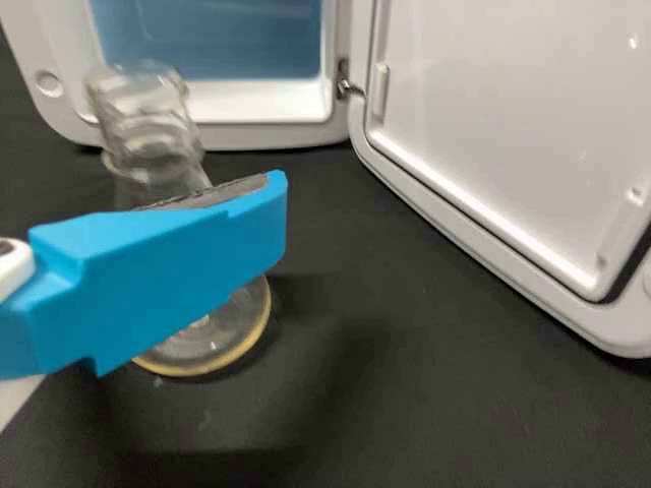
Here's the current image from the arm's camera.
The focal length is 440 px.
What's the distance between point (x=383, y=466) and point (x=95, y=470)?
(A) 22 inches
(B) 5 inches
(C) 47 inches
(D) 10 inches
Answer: (B) 5 inches
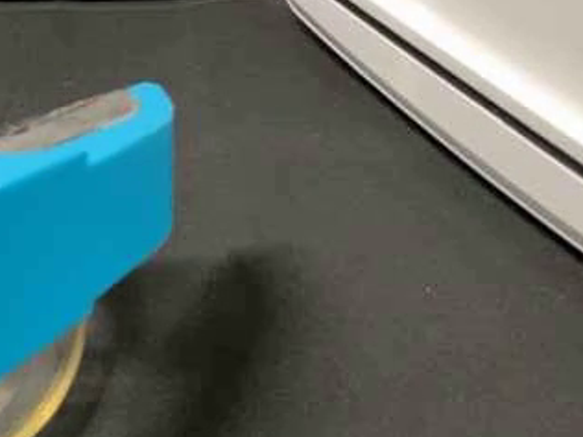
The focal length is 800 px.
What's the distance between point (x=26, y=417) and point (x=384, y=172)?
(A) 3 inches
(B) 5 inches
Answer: (B) 5 inches
